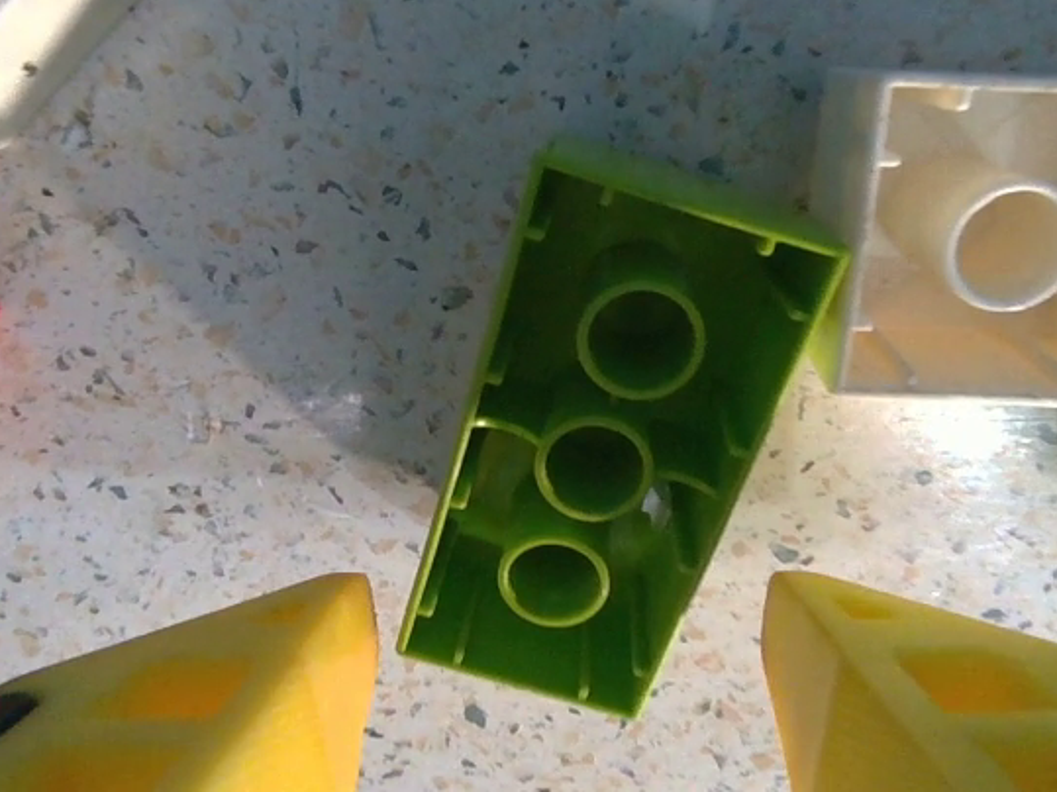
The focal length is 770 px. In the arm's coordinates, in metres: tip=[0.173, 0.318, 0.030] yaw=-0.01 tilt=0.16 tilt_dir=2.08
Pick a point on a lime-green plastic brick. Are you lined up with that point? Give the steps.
Lime-green plastic brick: pixel (575, 522)
Where the gripper would land: (569, 608)
Gap right in the image ≈ 0.001 m
Gap up in the image ≈ 0.010 m
Image right, in the arm's axes = (cos(yaw), sin(yaw)) = (cos(-0.01), sin(-0.01)) = (1.000, -0.010)
Image up, in the arm's axes = (-sin(yaw), cos(yaw)) = (0.010, 1.000)
Move = gap right * image right + gap up * image up = 0.001 * (1.000, -0.010) + 0.010 * (0.010, 1.000) = (0.001, 0.010) m
Goal = tip + move = (0.173, 0.318) + (0.001, 0.010) = (0.174, 0.328) m
Length of the move = sqrt(0.001^2 + 0.010^2) = 0.010 m
Lined up (within 0.02 m)? 0.010 < 0.02, so yes
